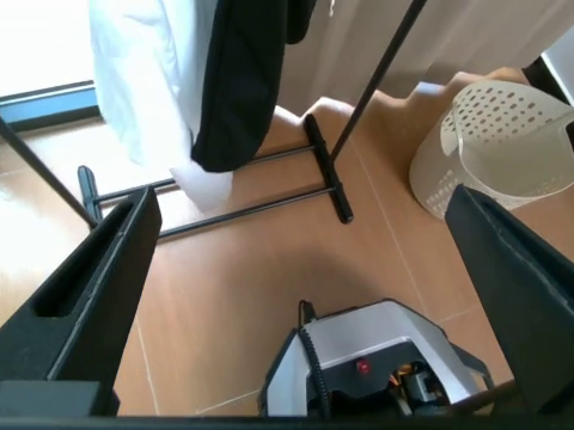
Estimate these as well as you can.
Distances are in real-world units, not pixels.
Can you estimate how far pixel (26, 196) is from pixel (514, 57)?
69.3 inches.
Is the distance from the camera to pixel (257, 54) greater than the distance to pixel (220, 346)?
No.
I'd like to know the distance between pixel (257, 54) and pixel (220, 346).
35.9 inches.
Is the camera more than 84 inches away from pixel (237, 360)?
No.
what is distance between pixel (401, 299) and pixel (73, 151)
45.3 inches.
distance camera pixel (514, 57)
58.1 inches.
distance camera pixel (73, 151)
48.4 inches.
